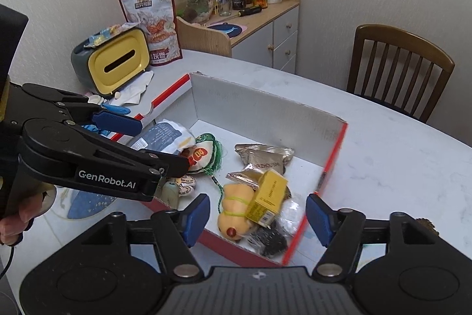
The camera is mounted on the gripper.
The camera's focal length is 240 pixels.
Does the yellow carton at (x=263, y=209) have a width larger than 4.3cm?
Nope.

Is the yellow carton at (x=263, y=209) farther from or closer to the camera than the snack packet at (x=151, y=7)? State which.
Closer.

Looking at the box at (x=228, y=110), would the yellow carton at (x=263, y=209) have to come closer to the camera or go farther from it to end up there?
Farther.

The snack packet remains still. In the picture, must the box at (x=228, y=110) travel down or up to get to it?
Up.

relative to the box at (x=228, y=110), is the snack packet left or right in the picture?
Left.

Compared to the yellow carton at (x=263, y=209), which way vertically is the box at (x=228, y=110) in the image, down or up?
Up.

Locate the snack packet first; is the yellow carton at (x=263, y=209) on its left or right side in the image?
Right.

